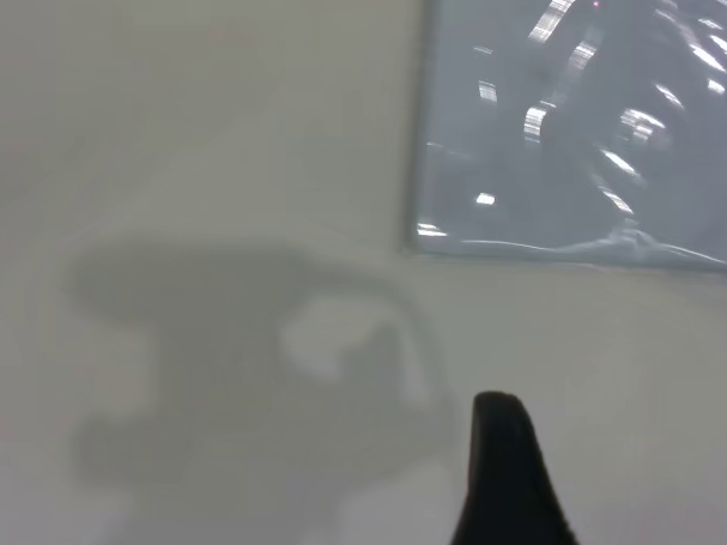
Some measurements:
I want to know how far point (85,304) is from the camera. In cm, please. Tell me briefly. Seen from the camera, point (85,304) lies at a depth of 29.3 cm.
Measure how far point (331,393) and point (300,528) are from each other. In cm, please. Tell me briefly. Point (331,393) and point (300,528) are 5.6 cm apart.
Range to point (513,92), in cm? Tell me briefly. In camera coordinates, point (513,92) has a depth of 32.8 cm.
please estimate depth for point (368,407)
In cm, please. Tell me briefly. The range from the camera to point (368,407) is 31.0 cm.
